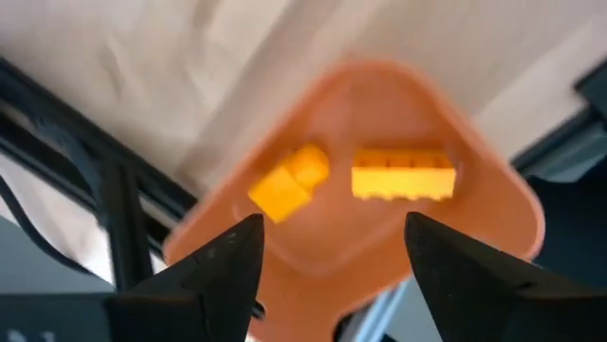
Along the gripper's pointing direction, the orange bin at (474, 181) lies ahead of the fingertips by 9 cm.
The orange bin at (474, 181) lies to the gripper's right.
